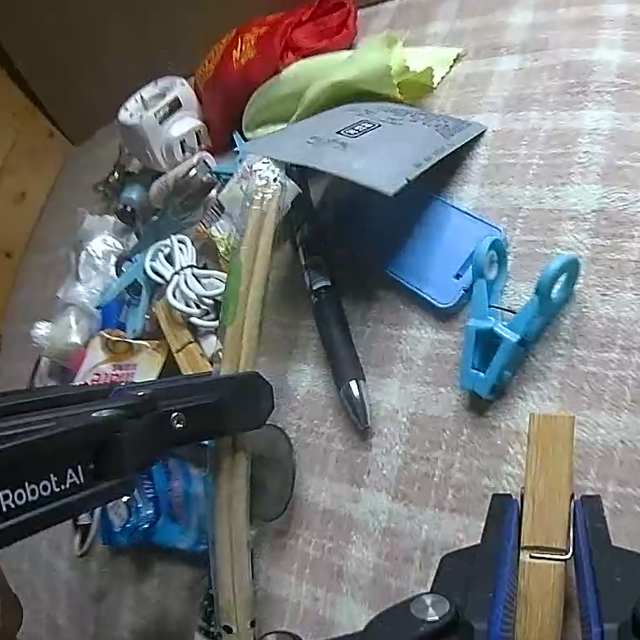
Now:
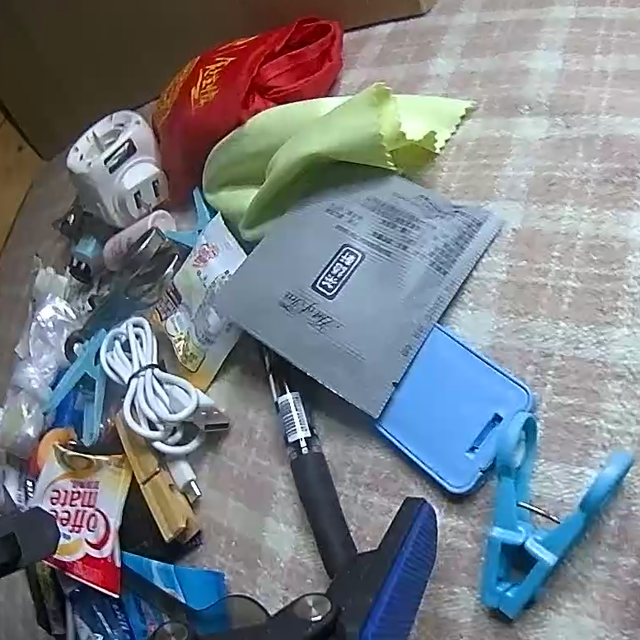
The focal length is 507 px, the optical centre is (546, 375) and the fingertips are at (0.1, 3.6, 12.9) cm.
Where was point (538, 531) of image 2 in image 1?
[505, 320]
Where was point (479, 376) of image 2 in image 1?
[465, 225]
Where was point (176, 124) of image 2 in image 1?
[218, 82]
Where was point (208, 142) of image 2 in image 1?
[248, 90]
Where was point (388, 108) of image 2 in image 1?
[396, 49]
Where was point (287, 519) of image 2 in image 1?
[307, 359]
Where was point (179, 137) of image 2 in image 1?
[220, 92]
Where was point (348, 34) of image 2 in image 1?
[361, 10]
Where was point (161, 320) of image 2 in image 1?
[206, 228]
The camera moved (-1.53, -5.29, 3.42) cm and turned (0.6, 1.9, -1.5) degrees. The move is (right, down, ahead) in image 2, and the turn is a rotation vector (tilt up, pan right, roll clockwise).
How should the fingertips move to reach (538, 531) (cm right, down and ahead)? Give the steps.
Match in image 1: (505, 320)
Lens distortion: small
Corrected for the turn = (505, 320) rotated by (-0.6, -1.9, 1.5) degrees = (489, 324)
Parallax in y = 324 - 531 = -207 px
Pixels from centre = 324 - 375 = -51 px
Depth = (focal length * move down - pixels from centre * move ahead) / parallax = (507 * (-5.29) - (-51) * 3.42) / (-207) = (-2682.03 - (-174.42)) / (-207) = -2507.61 / (-207) = 12.1 cm
Right of the camera = (x - centre x) * depth / focal length = (538 - 546) * 12.1 / 507 = -0.2 cm
Down from the camera = (y - centre y) * depth / focal length = (531 - 375) * 12.1 / 507 = 3.7 cm
Offset = (right, down, depth) - fingertips = (-0.2, 3.7, 12.1) - (0.1, 3.6, 12.9) = (-0.3, 0.1, -0.8) cm
If I closed now, would that point be between the fingertips? yes
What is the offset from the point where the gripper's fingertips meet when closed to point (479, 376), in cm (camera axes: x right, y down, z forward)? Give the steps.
Match in image 1: (465, 225)
Lens distortion: small
Corrected for the turn = (465, 225) rotated by (-0.6, -1.9, 1.5) degrees = (452, 228)
Parallax in y = 228 - 376 = -148 px
Pixels from centre = 228 - 375 = -147 px
Depth = (focal length * move down - pixels from centre * move ahead) / parallax = (507 * (-5.29) - (-147) * 3.42) / (-148) = (-2682.03 - (-502.74)) / (-148) = -2179.29 / (-148) = 14.7 cm
Right of the camera = (x - centre x) * depth / focal length = (479 - 546) * 14.7 / 507 = -1.9 cm
Down from the camera = (y - centre y) * depth / focal length = (376 - 375) * 14.7 / 507 = 0.0 cm
Offset = (right, down, depth) - fingertips = (-1.9, 0.0, 14.7) - (0.1, 3.6, 12.9) = (-2.0, -3.6, 1.8) cm
If I closed now, would that point be between the fingertips? no
